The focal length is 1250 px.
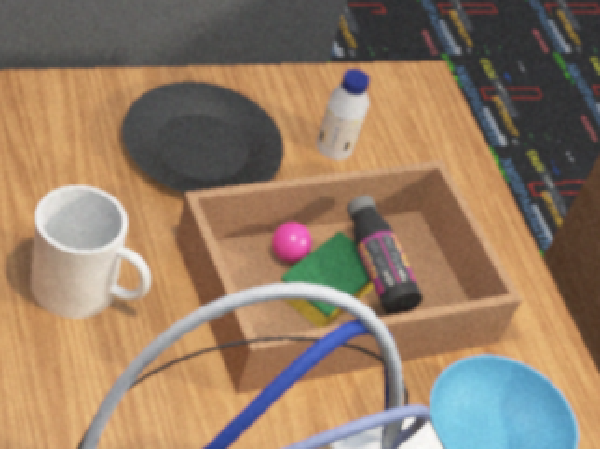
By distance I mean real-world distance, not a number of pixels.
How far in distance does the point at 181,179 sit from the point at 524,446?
0.47 m

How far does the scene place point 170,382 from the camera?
3.950 feet

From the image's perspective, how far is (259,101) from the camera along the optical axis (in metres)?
1.50

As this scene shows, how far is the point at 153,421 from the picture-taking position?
3.839 feet

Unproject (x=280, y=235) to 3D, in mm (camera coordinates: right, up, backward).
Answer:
(-20, -12, -1311)

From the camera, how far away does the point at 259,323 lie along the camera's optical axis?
1273mm

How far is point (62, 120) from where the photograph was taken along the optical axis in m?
1.41

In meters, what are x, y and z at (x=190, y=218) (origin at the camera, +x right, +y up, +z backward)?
(-0.110, 0.005, -1.266)

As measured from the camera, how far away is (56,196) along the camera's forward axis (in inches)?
47.47

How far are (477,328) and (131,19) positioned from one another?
32.88 inches

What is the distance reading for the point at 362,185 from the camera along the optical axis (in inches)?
53.30

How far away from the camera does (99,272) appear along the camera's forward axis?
3.905ft
